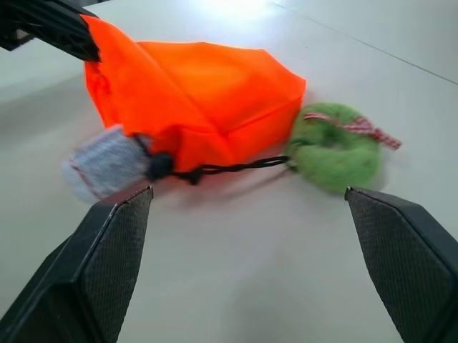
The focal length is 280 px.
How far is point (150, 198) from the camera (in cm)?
10.2
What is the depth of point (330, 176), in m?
0.167
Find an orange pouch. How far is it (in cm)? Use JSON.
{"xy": [213, 103], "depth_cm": 17.9}
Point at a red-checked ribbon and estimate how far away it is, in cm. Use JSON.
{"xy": [361, 126], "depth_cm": 18.7}
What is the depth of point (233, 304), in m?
0.119
